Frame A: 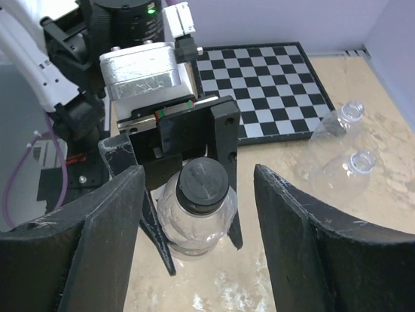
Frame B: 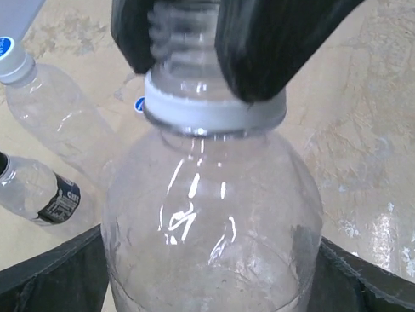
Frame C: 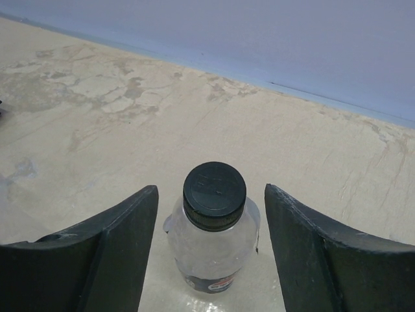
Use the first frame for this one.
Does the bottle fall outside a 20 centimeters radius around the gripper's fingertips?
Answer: Yes.
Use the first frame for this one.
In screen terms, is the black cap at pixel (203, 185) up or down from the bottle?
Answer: down
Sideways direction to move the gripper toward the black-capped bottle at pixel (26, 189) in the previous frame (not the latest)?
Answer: left
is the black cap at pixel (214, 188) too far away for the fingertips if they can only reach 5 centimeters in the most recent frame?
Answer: No.
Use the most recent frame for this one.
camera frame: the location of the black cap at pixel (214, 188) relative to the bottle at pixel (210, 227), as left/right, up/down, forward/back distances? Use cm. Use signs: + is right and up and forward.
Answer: 0.2, 1.9, -0.4
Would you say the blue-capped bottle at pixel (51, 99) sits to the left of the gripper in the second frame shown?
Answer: Yes.
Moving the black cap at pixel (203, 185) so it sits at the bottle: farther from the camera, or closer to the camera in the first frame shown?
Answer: farther
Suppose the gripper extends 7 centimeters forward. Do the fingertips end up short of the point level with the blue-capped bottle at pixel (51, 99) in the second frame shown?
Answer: Yes.
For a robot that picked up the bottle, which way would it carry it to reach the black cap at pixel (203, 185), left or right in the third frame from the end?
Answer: left
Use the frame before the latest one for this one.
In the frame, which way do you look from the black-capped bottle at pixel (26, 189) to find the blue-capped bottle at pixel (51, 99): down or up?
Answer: up
